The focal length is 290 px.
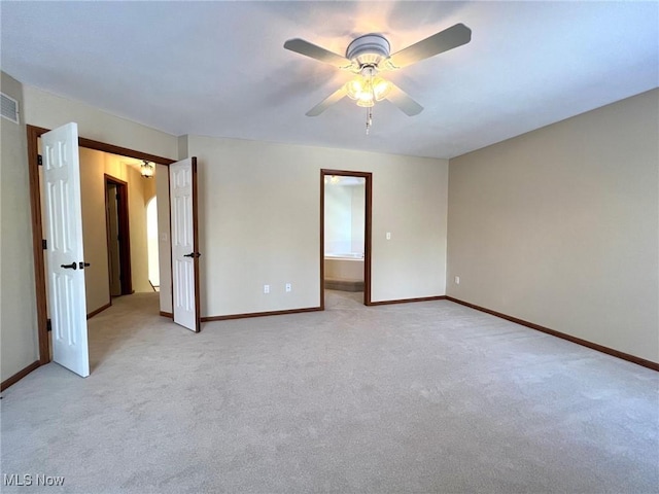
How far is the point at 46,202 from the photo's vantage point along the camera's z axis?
2.55m

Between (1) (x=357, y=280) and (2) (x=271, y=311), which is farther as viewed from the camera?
(1) (x=357, y=280)

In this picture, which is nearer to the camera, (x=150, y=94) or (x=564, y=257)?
(x=150, y=94)

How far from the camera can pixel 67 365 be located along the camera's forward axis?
8.22 feet

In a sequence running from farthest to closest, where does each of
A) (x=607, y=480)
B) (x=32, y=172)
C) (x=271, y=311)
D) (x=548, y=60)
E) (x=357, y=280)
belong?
(x=357, y=280) → (x=271, y=311) → (x=32, y=172) → (x=548, y=60) → (x=607, y=480)

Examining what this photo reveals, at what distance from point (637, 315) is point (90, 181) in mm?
6607

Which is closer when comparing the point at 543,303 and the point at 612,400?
the point at 612,400

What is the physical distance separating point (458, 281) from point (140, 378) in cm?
448

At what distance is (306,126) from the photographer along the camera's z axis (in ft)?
11.0

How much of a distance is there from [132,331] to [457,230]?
4865mm

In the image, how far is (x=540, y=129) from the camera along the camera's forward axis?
3479 millimetres

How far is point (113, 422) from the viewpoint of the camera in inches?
73.0

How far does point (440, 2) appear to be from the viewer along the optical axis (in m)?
1.51

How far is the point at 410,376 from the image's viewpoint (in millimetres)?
2453

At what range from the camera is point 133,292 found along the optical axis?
18.4ft

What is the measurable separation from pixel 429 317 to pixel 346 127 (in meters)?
2.75

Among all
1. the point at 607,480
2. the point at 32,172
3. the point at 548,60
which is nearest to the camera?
the point at 607,480

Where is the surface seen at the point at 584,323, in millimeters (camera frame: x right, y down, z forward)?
(2713, 817, 3100)

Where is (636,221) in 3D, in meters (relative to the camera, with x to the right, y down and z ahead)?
(2.83, -0.23, 2.68)

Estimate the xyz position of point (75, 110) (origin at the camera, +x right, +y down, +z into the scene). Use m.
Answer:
(-2.36, -1.27, 2.71)

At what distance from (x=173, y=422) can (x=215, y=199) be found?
269 cm

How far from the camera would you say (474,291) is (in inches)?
178

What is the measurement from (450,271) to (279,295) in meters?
2.96
